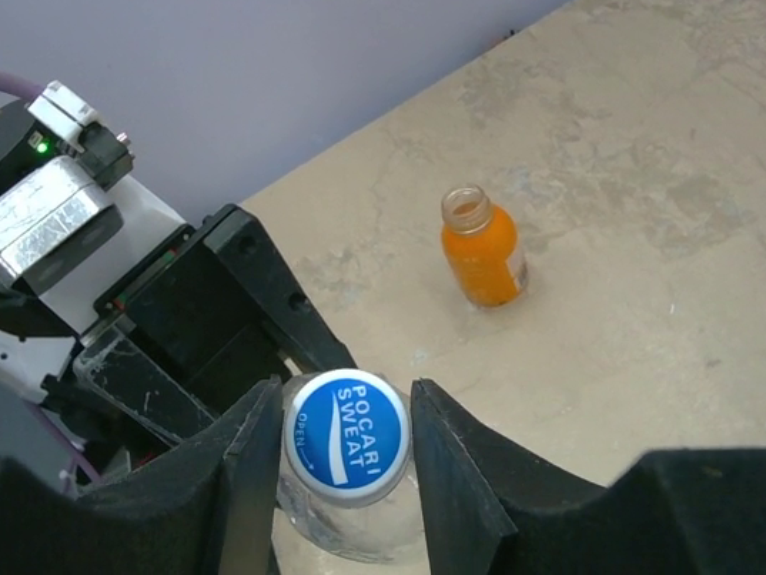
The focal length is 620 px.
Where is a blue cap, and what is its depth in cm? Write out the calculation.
Pixel: (347, 431)
Edge pixels: (347, 370), (347, 505)
Span in the image = 505 − 370 = 135 px
Real span ≈ 3.0 cm
Depth = focal length × real span ÷ span in the image = 620 × 3.0 ÷ 135 = 13.8 cm
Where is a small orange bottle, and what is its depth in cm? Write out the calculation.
Pixel: (481, 247)
Edge pixels: (447, 256), (516, 233)
Span in the image = √((516 − 447)² + (256 − 233)²) = 73 px
Real span ≈ 6.0 cm
Depth = focal length × real span ÷ span in the image = 620 × 6.0 ÷ 73 = 51.0 cm
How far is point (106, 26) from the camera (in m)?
0.648
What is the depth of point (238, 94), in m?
0.745
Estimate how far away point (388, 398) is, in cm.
14.5
